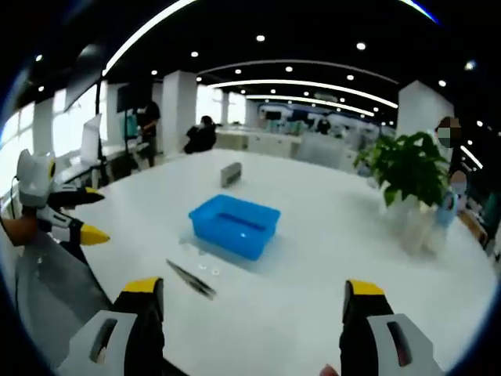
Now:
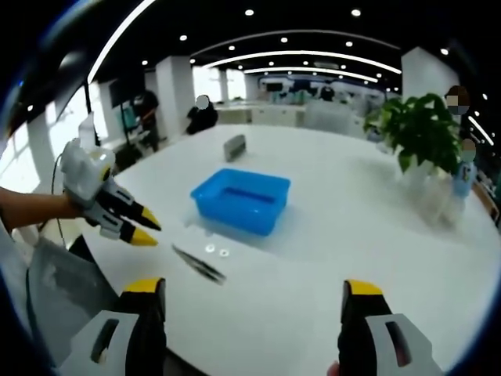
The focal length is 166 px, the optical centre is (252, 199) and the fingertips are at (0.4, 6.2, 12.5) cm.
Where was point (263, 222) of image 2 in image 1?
[253, 248]
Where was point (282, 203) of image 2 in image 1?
[271, 231]
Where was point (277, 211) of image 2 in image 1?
[266, 239]
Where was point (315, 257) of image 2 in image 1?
[299, 282]
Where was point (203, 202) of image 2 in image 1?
[199, 223]
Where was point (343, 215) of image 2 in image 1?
[327, 245]
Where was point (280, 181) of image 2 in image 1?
[271, 212]
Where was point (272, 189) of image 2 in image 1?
[263, 219]
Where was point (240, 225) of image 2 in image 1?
[232, 249]
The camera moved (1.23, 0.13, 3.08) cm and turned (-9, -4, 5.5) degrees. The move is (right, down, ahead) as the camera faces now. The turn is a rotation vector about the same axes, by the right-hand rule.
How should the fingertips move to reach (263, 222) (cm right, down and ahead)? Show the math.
Same point in image 1: (253, 248)
Lens distortion: small
Without the rotation = (253, 248) rotated by (9, 4, -5.5) degrees = (268, 220)
Parallax in x = 268 - 263 = 5 px, too small to triangulate
Estimated depth ≈ 26.6 cm
Right of the camera = (x - centre x) * depth / focal length = (263 - 252) * 26.6 / 166 = 1.8 cm
Down from the camera = (y - centre y) * depth / focal length = (222 - 199) * 26.6 / 166 = 3.7 cm
From the fingertips = (right, down, depth) - fingertips = (1.8, 3.7, 26.6) - (0.4, 6.2, 12.5) = (1.4, -2.5, 14.1) cm
Between the fingers? no
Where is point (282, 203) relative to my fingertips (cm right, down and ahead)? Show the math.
Same point in image 1: (271, 231)
Lens distortion: small
Without the rotation = (271, 231) rotated by (9, 4, -5.5) degrees = (284, 202)
Parallax in x = 284 - 282 = 2 px, too small to triangulate
Estimated depth ≈ 29.4 cm
Right of the camera = (x - centre x) * depth / focal length = (282 - 252) * 29.4 / 166 = 5.3 cm
Down from the camera = (y - centre y) * depth / focal length = (203 - 199) * 29.4 / 166 = 0.7 cm
From the fingertips = (right, down, depth) - fingertips = (5.3, 0.7, 29.4) - (0.4, 6.2, 12.5) = (4.9, -5.5, 16.9) cm
Between the fingers? no
